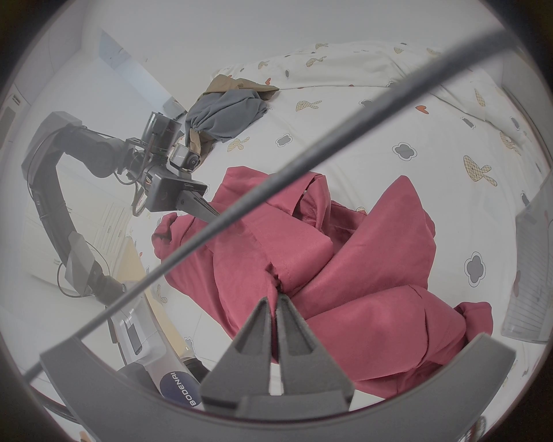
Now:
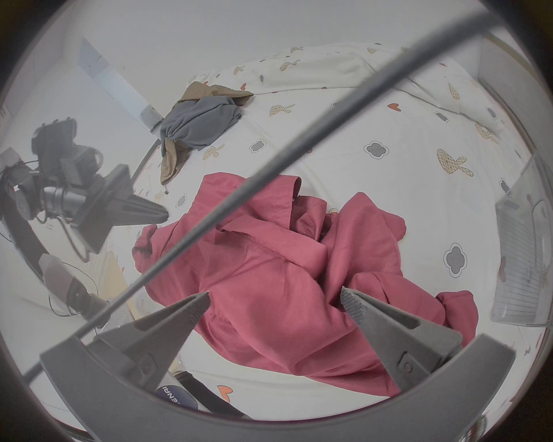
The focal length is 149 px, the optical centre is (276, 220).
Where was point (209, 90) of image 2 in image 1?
[235, 83]
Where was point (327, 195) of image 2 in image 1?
[355, 194]
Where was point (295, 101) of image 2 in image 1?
[321, 97]
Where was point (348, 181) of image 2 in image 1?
[376, 181]
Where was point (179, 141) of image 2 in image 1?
[203, 132]
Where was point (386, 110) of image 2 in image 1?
[414, 111]
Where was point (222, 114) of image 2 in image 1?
[247, 107]
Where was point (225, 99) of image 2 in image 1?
[251, 93]
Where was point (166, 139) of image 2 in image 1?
[190, 130]
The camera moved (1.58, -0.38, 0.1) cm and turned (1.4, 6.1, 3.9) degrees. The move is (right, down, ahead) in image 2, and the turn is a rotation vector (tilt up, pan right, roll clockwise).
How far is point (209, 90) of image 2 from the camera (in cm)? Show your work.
Match in image 1: (235, 83)
Lens distortion: too large to triangulate
Estimated depth ≈ 39.6 cm
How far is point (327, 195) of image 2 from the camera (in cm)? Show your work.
Match in image 1: (355, 194)
Lens distortion: too large to triangulate
Estimated depth ≈ 23.6 cm
